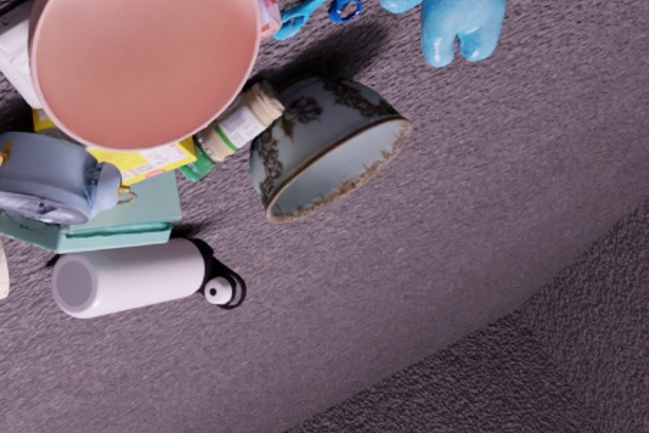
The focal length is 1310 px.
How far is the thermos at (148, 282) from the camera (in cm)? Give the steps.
Edge pixels: (52, 292), (243, 279)
True span across the view ≈ 19.7 cm
Span in pixels = sqrt((243 - 52)^2 + (292 - 279)^2) = 191 px
Distance from the camera = focal length * true span / span in pixels = 1310 * 19.7 / 191 = 135.1 cm
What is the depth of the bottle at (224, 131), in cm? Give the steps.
Edge pixels: (180, 174), (275, 90)
True span across the view ≈ 11.4 cm
Span in pixels = sqrt((275 - 180)^2 + (174 - 90)^2) = 127 px
Distance from the camera = focal length * true span / span in pixels = 1310 * 11.4 / 127 = 117.6 cm
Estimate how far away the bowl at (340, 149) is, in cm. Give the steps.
Edge pixels: (262, 206), (410, 122)
True span across the view ≈ 16.0 cm
Span in pixels = sqrt((410 - 262)^2 + (206 - 122)^2) = 170 px
Distance from the camera = focal length * true span / span in pixels = 1310 * 16.0 / 170 = 123.3 cm
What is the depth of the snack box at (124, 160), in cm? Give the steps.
Edge pixels: (33, 129), (194, 160)
True span across the view ≈ 12.9 cm
Span in pixels = sqrt((194 - 33)^2 + (160 - 129)^2) = 164 px
Distance from the camera = focal length * true span / span in pixels = 1310 * 12.9 / 164 = 103.0 cm
